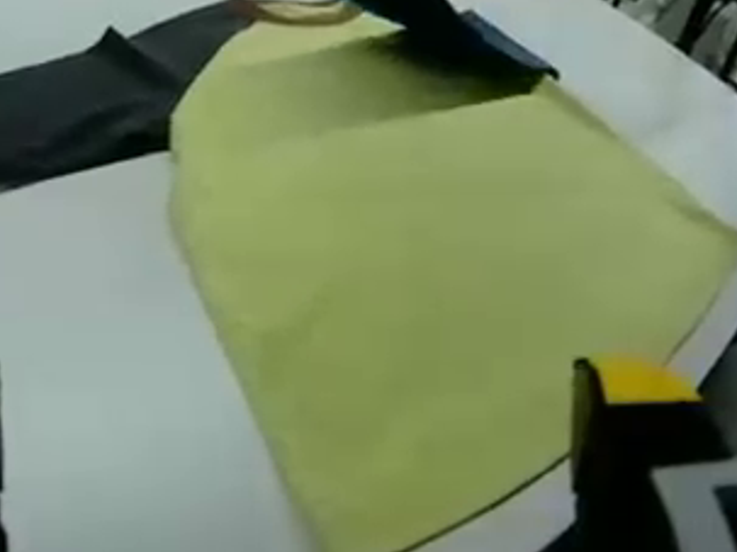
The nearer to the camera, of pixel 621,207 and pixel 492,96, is pixel 621,207.
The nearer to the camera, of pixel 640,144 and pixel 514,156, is pixel 514,156.
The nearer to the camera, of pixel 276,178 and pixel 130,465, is pixel 130,465.
